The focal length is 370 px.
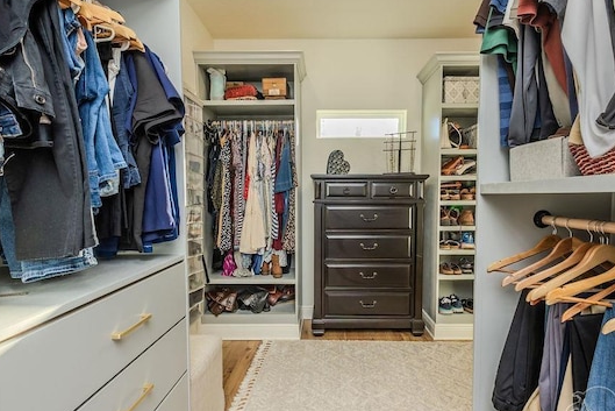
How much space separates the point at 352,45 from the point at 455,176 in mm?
1439

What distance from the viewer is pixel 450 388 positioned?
2044 mm

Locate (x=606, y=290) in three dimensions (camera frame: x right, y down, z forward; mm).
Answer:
(770, 219, 906)

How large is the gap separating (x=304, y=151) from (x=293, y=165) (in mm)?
528

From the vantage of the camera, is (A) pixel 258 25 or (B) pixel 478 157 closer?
(B) pixel 478 157

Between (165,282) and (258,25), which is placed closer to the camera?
(165,282)

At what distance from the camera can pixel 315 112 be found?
10.6ft

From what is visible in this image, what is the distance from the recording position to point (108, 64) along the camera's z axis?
1.12 m

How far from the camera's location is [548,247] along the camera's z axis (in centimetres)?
124

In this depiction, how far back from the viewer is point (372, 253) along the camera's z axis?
2.78 m

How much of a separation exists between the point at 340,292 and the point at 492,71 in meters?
1.93

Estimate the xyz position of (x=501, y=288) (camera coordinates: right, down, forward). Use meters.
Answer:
(0.73, 0.31, 1.34)

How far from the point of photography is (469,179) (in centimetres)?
271

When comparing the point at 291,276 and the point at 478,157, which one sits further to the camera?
the point at 291,276

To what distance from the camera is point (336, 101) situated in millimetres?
3227

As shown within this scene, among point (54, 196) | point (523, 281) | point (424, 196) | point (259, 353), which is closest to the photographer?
point (54, 196)

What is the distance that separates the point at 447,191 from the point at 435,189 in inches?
3.4

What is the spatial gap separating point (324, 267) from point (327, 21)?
6.23ft

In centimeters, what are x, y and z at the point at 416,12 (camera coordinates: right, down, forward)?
(81, -142, 273)

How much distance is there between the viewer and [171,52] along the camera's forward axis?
137 centimetres

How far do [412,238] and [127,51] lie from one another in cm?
219

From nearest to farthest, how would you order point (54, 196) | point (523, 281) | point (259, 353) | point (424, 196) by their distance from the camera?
point (54, 196) < point (523, 281) < point (259, 353) < point (424, 196)

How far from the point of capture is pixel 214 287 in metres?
3.05
